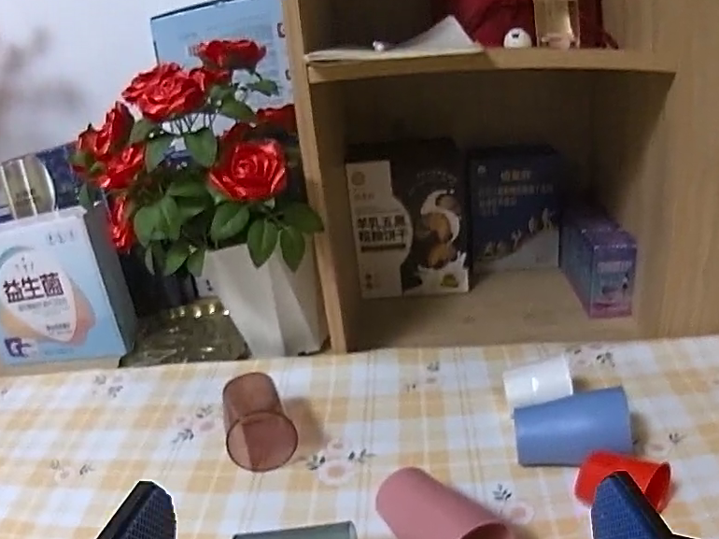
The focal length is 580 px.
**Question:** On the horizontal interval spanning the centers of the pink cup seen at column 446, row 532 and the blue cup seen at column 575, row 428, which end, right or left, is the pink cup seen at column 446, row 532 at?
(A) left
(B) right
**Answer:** (A) left

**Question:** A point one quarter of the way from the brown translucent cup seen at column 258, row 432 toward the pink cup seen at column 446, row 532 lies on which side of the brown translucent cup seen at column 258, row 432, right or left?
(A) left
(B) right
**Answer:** (B) right

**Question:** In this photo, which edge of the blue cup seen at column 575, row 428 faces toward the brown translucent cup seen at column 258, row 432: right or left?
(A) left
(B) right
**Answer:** (A) left

